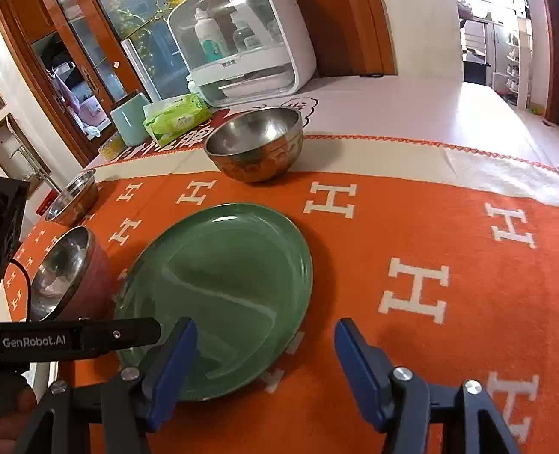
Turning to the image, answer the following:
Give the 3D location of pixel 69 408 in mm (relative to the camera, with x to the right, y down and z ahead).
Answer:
(-64, 53, 45)

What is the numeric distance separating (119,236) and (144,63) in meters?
0.64

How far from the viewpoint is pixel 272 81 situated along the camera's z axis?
47.1 cm

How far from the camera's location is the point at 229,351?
160 millimetres

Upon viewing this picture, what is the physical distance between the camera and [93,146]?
4.122ft

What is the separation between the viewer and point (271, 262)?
0.656ft

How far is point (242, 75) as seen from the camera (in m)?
0.46

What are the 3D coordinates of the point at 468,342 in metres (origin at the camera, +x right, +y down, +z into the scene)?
(0.119, 0.068, 0.119)

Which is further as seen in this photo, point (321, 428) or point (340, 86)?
point (340, 86)

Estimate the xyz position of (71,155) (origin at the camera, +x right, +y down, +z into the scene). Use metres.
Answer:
(-1.317, -0.506, 1.243)

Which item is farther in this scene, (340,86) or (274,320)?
(340,86)

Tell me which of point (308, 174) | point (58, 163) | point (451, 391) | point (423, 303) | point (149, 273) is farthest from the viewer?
point (58, 163)

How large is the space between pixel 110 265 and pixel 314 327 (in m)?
0.26

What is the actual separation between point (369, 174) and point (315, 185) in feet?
0.19

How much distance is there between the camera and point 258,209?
227 mm

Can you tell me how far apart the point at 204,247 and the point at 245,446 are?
16.8 cm

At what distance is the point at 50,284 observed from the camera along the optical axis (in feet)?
0.69

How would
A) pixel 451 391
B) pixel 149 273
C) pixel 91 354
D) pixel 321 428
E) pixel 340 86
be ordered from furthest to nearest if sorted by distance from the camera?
pixel 340 86 → pixel 149 273 → pixel 321 428 → pixel 91 354 → pixel 451 391

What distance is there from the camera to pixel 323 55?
1.661 feet

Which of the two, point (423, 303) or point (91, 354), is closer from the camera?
point (91, 354)

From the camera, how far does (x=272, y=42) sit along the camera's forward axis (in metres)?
0.40

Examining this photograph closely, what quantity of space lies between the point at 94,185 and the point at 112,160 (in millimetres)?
217

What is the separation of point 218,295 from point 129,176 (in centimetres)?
38.9
